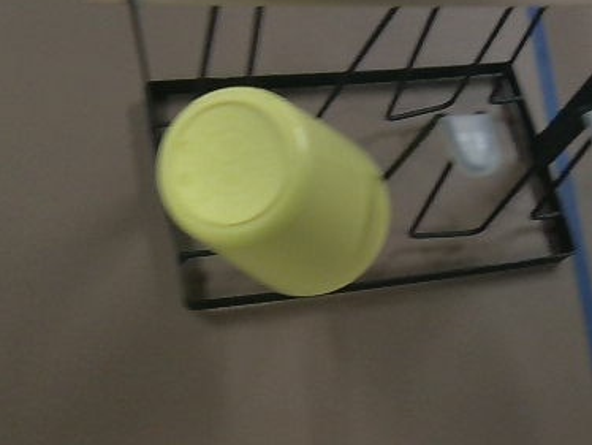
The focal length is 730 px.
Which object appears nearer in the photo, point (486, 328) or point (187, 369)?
point (187, 369)

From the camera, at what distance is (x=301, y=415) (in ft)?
1.27

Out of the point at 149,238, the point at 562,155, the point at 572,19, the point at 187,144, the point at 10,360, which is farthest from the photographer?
the point at 572,19

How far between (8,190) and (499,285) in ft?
0.91

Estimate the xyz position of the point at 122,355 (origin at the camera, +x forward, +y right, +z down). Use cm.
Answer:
(38.8, -8.9, 6.9)

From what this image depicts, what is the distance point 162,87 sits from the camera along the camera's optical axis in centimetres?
43.5

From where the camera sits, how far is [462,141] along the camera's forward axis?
27.3 cm

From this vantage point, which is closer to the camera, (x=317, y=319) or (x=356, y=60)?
(x=317, y=319)

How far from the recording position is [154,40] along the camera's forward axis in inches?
17.89

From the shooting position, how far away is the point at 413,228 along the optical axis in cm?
42.5

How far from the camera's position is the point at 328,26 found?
47.2 centimetres

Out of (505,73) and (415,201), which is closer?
(415,201)

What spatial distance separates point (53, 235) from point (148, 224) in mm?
49

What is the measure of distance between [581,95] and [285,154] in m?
0.20

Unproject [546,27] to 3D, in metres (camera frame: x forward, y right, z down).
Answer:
(0.492, 0.171, -0.133)

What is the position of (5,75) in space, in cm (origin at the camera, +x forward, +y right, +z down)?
(43.5, -16.3, -8.3)

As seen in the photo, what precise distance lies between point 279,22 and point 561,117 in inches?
7.24

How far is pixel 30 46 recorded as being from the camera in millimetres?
444

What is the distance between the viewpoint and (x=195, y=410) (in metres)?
0.38

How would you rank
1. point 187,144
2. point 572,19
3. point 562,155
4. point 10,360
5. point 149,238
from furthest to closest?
point 572,19, point 562,155, point 149,238, point 10,360, point 187,144

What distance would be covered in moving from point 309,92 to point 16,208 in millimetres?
179

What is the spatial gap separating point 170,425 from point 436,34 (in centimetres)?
29.4

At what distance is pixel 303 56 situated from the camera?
0.46m
